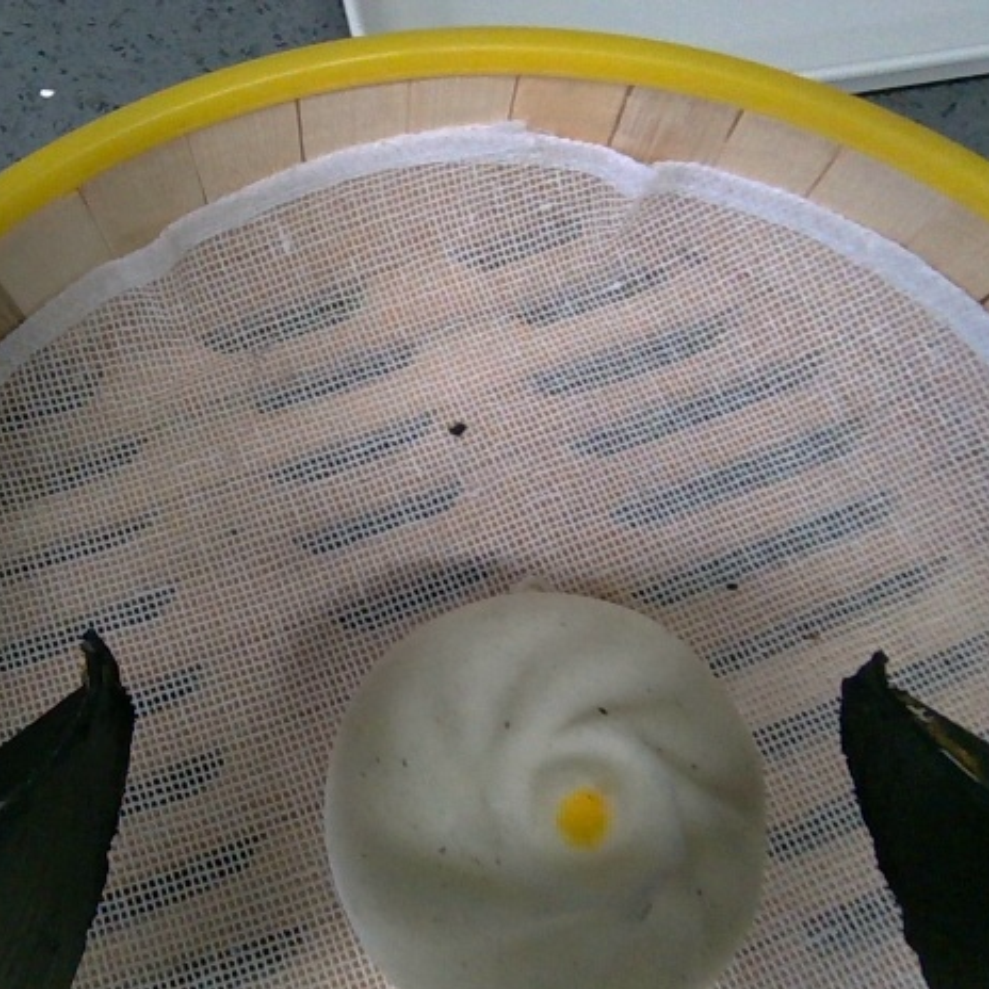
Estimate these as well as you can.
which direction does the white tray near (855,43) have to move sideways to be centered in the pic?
left

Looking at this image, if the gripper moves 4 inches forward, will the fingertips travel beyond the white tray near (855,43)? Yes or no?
No

